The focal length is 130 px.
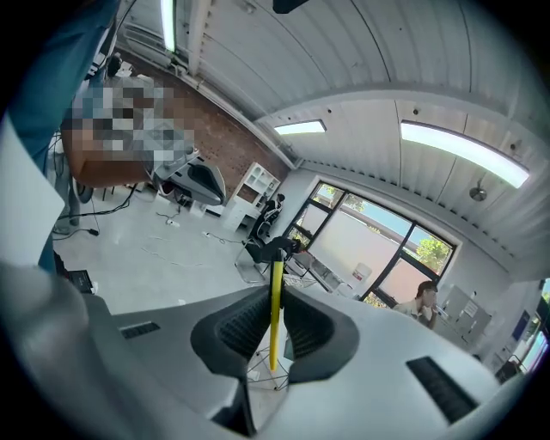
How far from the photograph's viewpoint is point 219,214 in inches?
173.72

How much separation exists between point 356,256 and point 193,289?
135.85 inches

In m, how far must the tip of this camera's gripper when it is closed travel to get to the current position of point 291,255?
3.403

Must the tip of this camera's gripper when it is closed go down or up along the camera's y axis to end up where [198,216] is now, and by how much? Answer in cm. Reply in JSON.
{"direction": "up", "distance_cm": 16.8}

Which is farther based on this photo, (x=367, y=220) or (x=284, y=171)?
(x=284, y=171)

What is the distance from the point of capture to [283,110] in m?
2.232

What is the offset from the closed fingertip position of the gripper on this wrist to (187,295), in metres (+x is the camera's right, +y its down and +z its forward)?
(-1.127, 0.906, 1.223)

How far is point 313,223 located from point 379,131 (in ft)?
10.072

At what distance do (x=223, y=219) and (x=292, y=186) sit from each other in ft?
9.158

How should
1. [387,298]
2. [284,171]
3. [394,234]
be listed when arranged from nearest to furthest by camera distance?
[387,298]
[394,234]
[284,171]

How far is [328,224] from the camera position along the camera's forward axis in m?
3.752

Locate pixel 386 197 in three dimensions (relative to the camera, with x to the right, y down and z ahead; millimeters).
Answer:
(2558, -535, 2485)

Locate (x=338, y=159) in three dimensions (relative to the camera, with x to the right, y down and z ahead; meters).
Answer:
(1.676, -1.659, 3.167)

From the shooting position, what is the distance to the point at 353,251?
3008 millimetres

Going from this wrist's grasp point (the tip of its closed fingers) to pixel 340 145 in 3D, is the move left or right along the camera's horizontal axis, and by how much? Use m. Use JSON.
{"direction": "right", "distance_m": 1.474}

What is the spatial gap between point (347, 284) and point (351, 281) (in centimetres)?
11.0

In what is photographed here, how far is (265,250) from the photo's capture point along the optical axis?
90.87 inches

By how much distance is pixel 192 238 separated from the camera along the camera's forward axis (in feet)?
7.970

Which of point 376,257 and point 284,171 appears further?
point 284,171

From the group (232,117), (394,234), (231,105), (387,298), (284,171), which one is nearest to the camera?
(387,298)

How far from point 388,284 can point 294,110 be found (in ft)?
13.509

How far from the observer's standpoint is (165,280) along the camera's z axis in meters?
1.269

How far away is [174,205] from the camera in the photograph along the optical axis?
3.001 m

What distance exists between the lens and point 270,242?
2219 millimetres

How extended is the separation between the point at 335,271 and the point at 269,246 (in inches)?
83.10

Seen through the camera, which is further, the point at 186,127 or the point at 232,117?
the point at 232,117

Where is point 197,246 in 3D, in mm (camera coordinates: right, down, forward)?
(-1582, 520, 2326)
